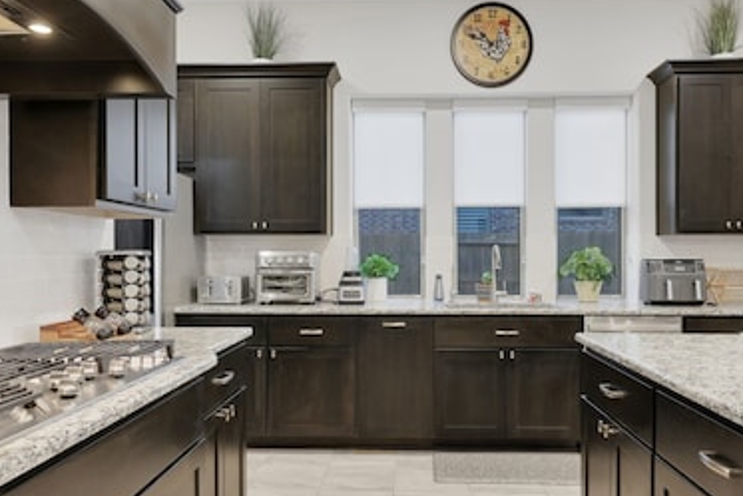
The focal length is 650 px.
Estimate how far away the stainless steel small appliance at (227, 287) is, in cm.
446.5
